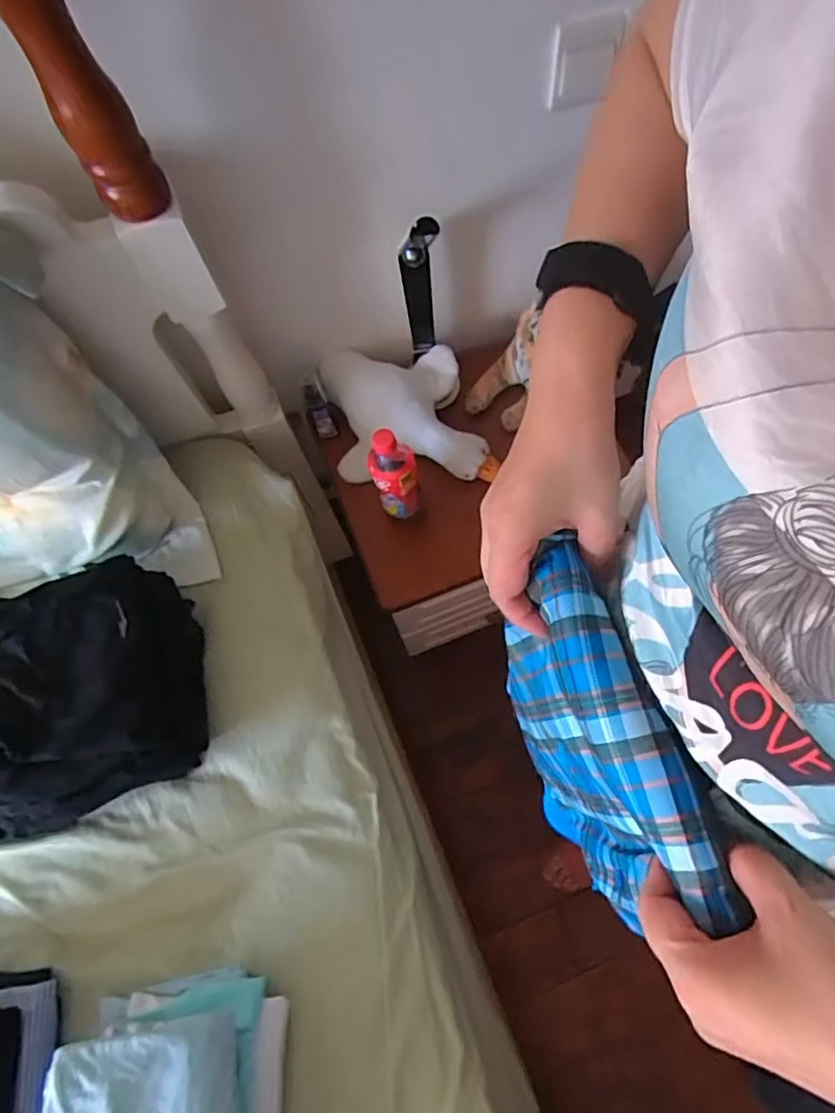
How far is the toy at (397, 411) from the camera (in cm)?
96.1
